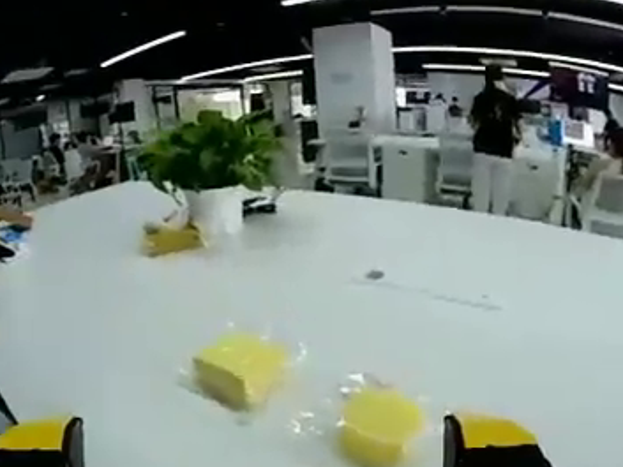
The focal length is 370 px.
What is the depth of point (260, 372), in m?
0.39
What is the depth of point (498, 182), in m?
2.46
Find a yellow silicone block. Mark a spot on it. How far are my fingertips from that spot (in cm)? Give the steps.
Where the fingertips would meet: at (293, 410), depth ~ 12.8 cm
Yellow silicone block: at (242, 369), depth ~ 39.7 cm
Forward = object depth - fingertip depth = 39.7 - 12.8 = 26.9 cm
Right of the fingertips ~ -3.3 cm
Down from the fingertips ~ 6.6 cm
Total distance = sqrt(forward**2 + right**2 + down**2) = sqrt(26.9**2 + (-3.3)**2 + 6.6**2) = 27.9 cm
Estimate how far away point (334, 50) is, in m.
5.00
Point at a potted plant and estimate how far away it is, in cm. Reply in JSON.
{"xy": [214, 157], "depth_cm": 82.3}
